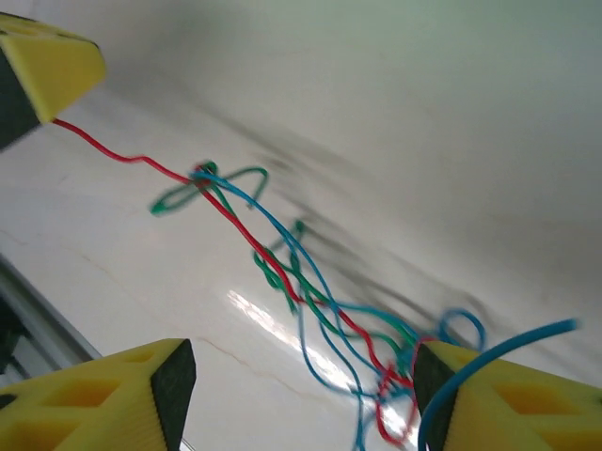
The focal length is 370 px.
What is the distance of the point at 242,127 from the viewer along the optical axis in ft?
0.795

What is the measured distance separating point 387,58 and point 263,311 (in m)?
0.164

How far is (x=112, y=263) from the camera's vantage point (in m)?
0.282

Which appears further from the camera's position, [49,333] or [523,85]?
[49,333]

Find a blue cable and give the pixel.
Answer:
(483,359)

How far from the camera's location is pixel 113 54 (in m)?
0.297

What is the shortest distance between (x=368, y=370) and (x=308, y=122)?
0.480 ft

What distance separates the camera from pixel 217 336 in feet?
0.785

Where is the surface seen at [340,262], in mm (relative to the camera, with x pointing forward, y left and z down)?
(210, -23, 21)

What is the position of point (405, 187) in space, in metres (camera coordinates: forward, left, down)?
(0.198, -0.057, -0.020)

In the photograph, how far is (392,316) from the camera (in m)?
0.195

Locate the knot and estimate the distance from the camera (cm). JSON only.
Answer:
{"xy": [305, 284], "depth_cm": 21.4}

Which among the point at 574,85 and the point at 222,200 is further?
the point at 222,200

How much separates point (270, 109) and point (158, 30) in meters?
0.124

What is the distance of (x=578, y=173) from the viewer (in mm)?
167

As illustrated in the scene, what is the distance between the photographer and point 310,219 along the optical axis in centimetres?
21.9

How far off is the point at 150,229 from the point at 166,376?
20.9 cm

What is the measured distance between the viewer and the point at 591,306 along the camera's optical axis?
162mm

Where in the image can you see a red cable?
[119,158]

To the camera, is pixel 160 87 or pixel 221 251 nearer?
pixel 221 251
